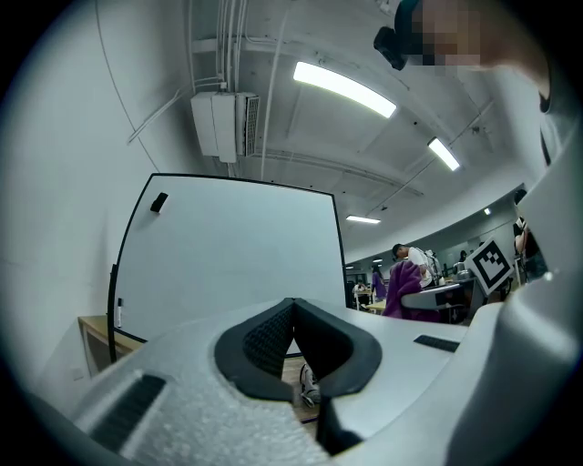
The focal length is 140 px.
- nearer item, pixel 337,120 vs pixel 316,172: pixel 337,120
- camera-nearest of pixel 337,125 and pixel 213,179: pixel 213,179
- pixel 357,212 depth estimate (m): 4.65
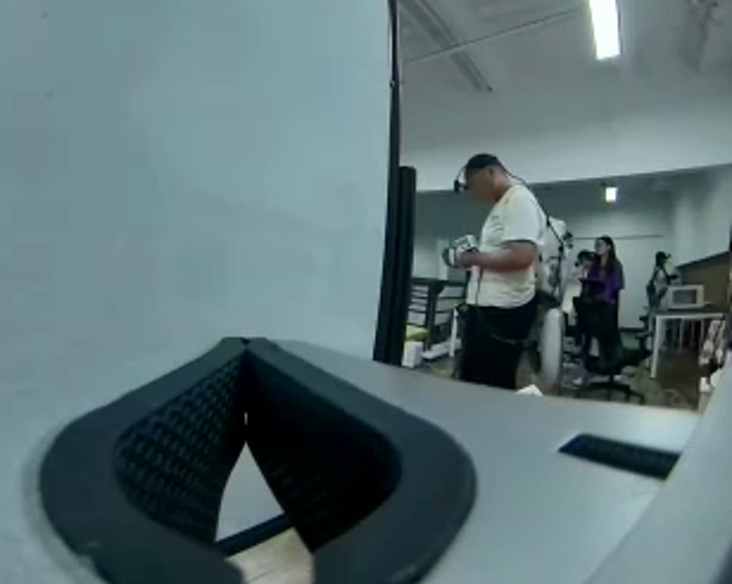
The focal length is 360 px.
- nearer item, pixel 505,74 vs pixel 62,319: pixel 62,319
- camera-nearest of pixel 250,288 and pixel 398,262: pixel 250,288
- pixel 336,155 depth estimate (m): 0.29
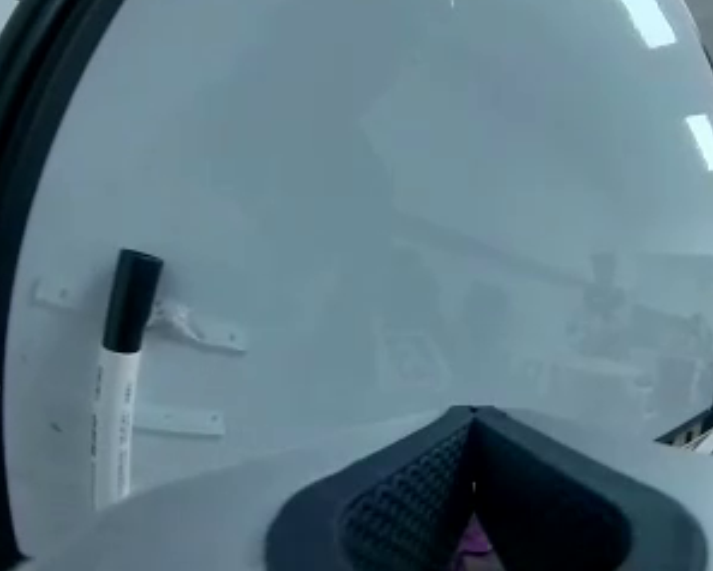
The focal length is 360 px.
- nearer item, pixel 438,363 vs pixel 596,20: pixel 438,363
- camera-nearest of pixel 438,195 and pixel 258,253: pixel 258,253
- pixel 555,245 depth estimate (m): 0.27
